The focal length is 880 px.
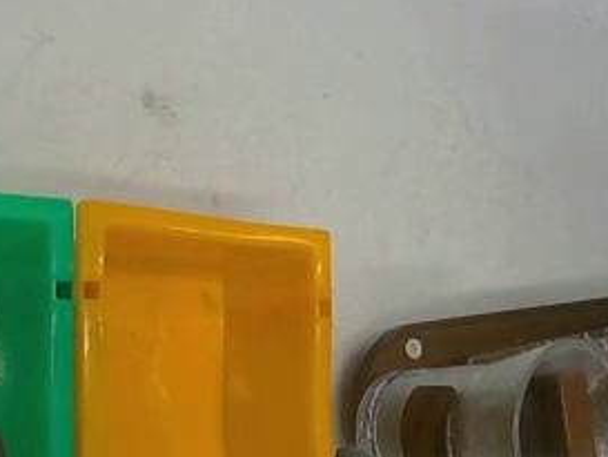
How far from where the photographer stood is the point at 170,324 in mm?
427

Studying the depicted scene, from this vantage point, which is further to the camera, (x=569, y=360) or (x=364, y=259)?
(x=364, y=259)

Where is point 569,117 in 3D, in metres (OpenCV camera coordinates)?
(0.177, -0.073, 0.635)

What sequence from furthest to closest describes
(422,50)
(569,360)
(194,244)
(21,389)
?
(422,50)
(569,360)
(194,244)
(21,389)

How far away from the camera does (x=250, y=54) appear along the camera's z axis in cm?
48.9

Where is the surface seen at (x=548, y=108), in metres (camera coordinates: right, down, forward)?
(0.161, -0.078, 0.626)

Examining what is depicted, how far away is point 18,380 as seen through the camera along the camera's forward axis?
1.117 feet

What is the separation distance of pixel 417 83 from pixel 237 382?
0.751ft

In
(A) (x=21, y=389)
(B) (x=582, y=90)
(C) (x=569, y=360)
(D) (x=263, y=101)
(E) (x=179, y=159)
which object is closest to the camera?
(A) (x=21, y=389)

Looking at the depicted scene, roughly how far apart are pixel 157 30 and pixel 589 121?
33.1 cm

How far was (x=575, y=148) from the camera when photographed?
635mm

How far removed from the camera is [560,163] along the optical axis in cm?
62.4

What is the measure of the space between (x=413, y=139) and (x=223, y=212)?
14.3 cm

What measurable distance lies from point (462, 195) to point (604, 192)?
0.137m

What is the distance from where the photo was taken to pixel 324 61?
518 millimetres

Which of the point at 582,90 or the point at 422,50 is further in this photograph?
the point at 582,90

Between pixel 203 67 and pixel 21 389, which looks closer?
pixel 21 389

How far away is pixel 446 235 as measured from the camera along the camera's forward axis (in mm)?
552

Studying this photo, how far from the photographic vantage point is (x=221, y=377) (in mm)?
437

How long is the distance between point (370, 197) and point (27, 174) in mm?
204

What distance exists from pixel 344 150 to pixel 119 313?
0.173 metres

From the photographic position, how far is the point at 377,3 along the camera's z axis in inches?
21.61

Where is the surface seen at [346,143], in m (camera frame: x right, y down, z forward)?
(0.023, -0.047, 0.517)
